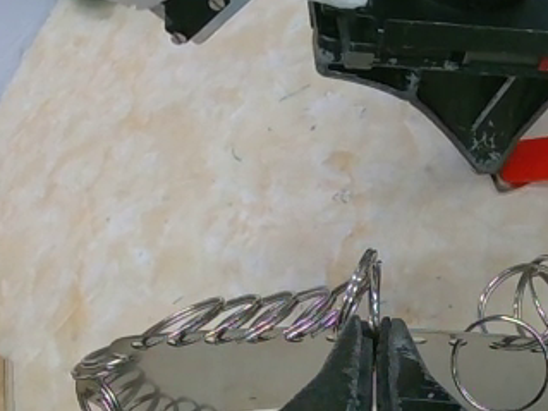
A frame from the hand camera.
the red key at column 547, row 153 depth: 11.7 in
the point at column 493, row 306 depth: 11.3 in
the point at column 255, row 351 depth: 6.2 in
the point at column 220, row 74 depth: 19.9 in
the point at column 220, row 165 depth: 17.7 in
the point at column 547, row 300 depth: 10.9 in
